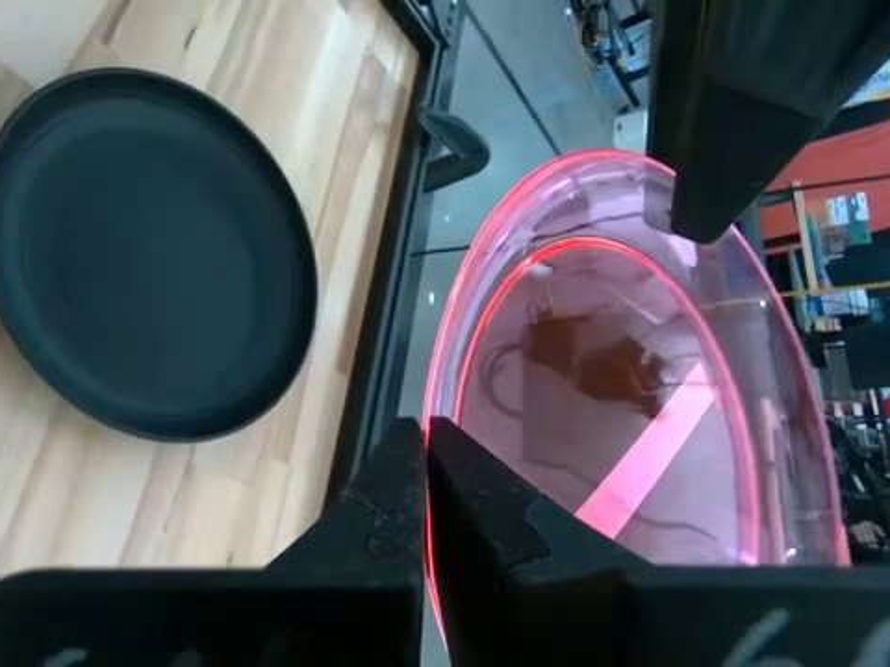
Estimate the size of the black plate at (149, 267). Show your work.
Actual span ≈ 19.0 cm
Edges: (45, 87), (246, 420)
Apparent span = √((246 - 45)² + (420 - 87)²) = 389 px
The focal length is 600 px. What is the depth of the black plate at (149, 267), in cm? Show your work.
Depth = focal length · actual span / apparent span = 600 · 19.0 / 389 = 29.3 cm
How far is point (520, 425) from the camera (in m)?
0.143
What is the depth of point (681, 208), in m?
0.152
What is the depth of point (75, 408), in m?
0.287
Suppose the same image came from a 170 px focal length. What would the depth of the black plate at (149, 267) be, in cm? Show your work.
Depth = focal length · actual span / apparent span = 170 · 19.0 / 389 = 8.3 cm
